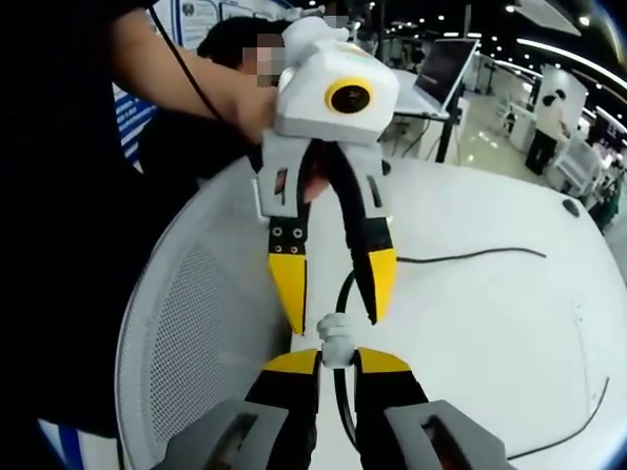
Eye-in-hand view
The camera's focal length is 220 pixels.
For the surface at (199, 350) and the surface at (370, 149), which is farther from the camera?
The surface at (199, 350)
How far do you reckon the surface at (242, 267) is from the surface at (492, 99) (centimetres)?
600.8 cm
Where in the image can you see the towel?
No towel in view, so I can't say.
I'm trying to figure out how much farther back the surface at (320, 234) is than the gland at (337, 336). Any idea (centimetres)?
27.4 cm
